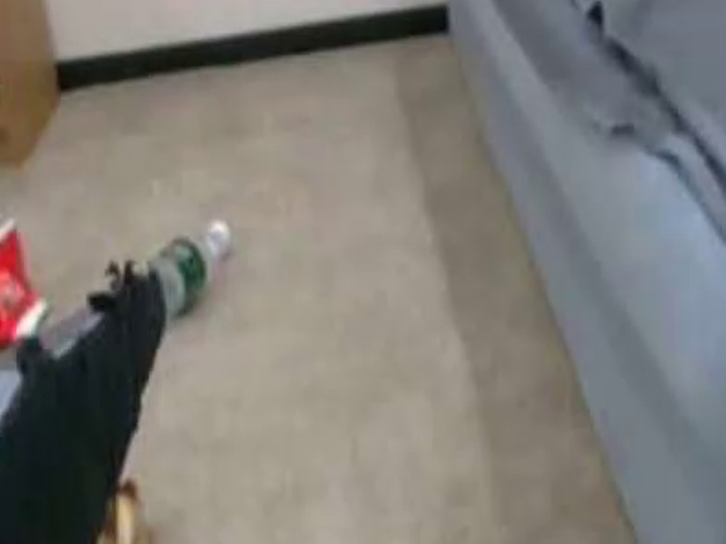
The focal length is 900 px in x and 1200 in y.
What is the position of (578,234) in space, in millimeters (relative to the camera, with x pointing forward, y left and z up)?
(868, -214, 28)

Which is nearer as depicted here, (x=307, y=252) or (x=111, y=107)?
(x=307, y=252)

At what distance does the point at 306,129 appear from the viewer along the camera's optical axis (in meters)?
1.649

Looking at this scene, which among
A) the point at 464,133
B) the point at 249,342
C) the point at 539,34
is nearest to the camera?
the point at 539,34

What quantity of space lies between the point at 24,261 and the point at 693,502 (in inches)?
37.86

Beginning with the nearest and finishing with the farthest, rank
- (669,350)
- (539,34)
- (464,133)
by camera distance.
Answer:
(669,350) < (539,34) < (464,133)

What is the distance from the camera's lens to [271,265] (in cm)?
128.1

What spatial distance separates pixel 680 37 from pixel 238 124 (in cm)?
107.8

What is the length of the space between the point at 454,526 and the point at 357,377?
24.4 cm

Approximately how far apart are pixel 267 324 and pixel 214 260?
151mm

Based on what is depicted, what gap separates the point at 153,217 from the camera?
144.5 centimetres

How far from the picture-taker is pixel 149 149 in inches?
65.12

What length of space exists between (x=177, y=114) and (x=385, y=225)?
0.602 m

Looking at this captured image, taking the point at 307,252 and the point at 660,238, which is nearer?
the point at 660,238

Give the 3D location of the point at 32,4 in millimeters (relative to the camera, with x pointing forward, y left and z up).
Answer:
(1819, 633, 388)

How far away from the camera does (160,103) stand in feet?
5.991

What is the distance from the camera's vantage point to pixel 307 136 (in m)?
1.619

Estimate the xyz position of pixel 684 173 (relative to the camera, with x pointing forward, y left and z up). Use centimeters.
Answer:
(58.6, -21.8, 5.0)

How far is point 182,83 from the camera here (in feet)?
6.256

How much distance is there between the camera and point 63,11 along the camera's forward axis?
75.34 inches

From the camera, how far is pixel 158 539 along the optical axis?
2.939ft

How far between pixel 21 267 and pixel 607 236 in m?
0.867

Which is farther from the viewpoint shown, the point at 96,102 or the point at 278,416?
the point at 96,102
